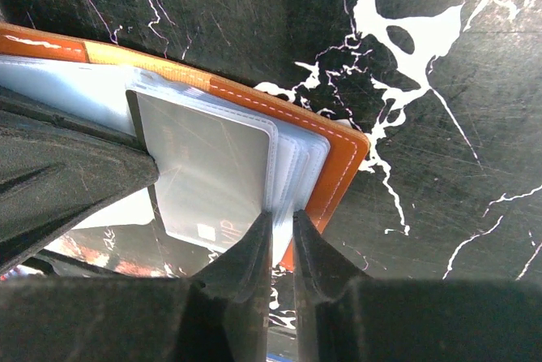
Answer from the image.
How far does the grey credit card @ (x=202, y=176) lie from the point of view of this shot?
~14.7cm
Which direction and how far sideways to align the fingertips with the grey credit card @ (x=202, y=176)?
left: 3.3cm
